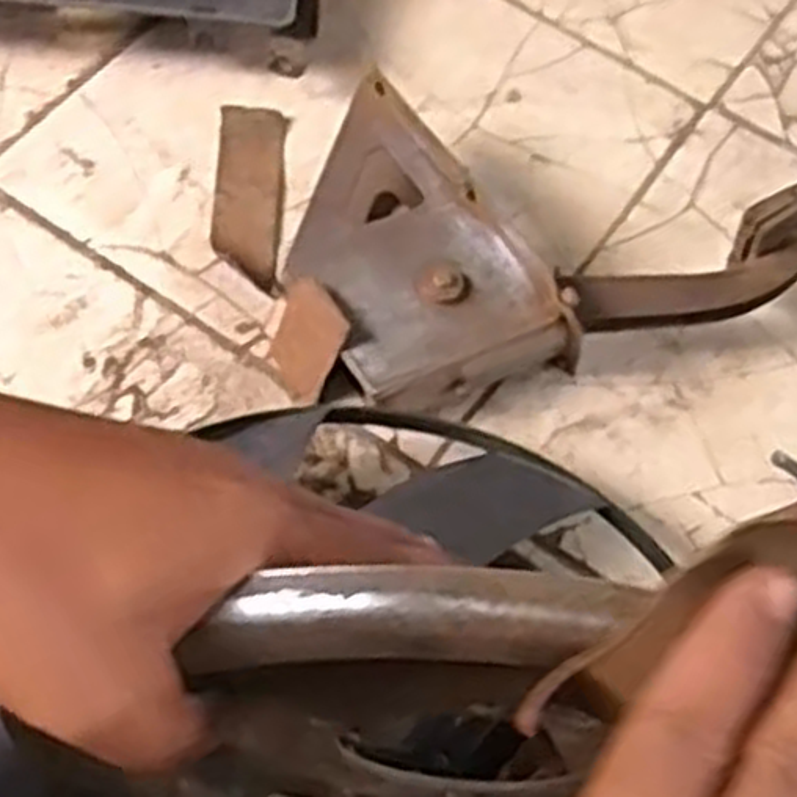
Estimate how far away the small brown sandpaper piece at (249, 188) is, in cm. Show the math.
Edge pixels: (270, 109), (255, 285)
Actual size ≈ 13.2 cm
Size in the image = sqrt((270 - 255)^2 + (285 - 109)^2) = 177 px
Focal length ≈ 1180 px
Depth = focal length * actual size / size in the image = 1180 * 13.2 / 177 = 88.0 cm
